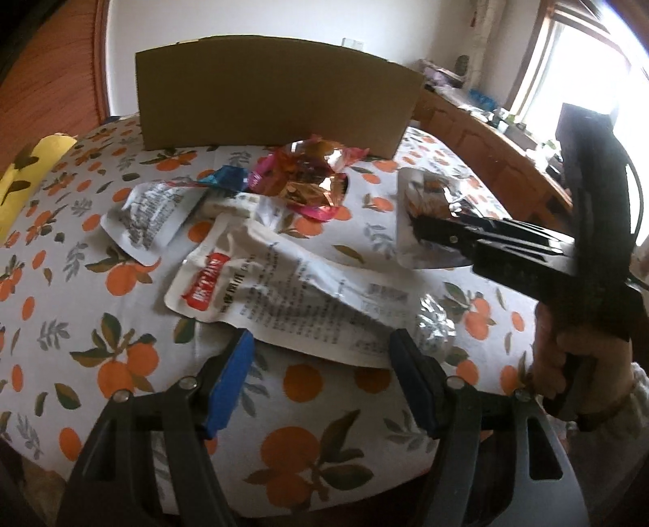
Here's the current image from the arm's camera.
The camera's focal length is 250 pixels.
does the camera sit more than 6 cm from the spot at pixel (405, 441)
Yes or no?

yes

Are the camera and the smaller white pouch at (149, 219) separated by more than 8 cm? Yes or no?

yes

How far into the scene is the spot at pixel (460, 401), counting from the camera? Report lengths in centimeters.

6.2 cm.

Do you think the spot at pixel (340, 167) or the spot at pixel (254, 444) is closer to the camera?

That's the spot at pixel (254, 444).

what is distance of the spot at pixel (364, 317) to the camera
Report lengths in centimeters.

12.6 cm.

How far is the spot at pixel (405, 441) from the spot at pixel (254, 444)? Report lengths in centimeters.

roughly 7.6 cm

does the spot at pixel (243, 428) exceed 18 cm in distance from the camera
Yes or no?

no

